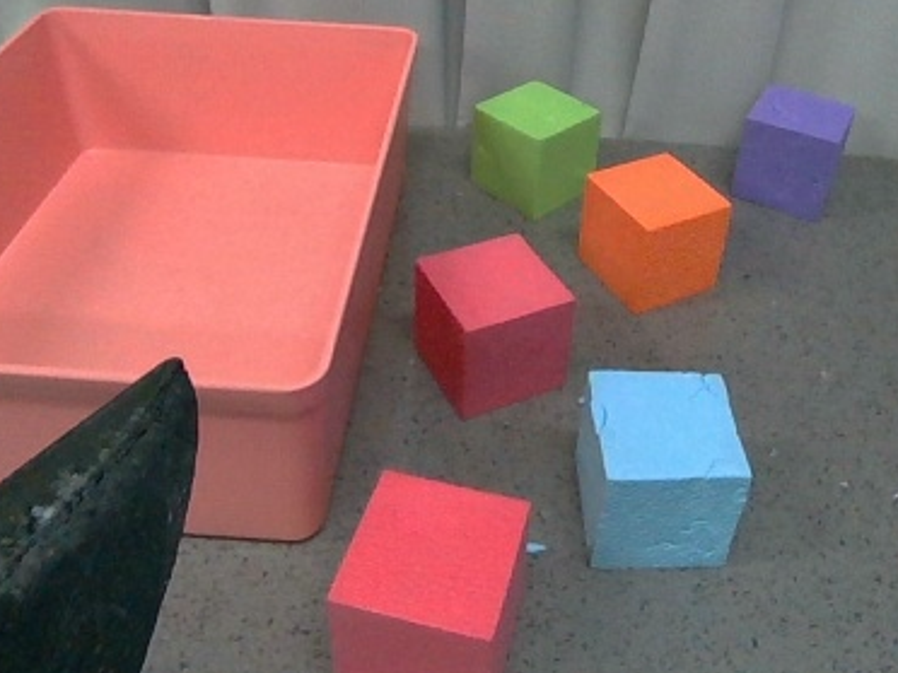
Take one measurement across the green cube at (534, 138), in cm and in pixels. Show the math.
Real span ≈ 8.2 cm
Opposite edges: (505, 201), (556, 92)
Span in the image = √((556 - 505)² + (201 - 92)²) = 120 px
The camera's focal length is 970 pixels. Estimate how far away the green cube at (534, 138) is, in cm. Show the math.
Depth = focal length · real span / span in the image = 970 · 8.2 / 120 = 66.3 cm
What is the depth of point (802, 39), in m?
0.690
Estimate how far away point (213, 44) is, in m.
0.629
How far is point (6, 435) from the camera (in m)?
0.374
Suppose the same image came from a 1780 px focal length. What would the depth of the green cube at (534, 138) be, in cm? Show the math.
Depth = focal length · real span / span in the image = 1780 · 8.2 / 120 = 121.6 cm
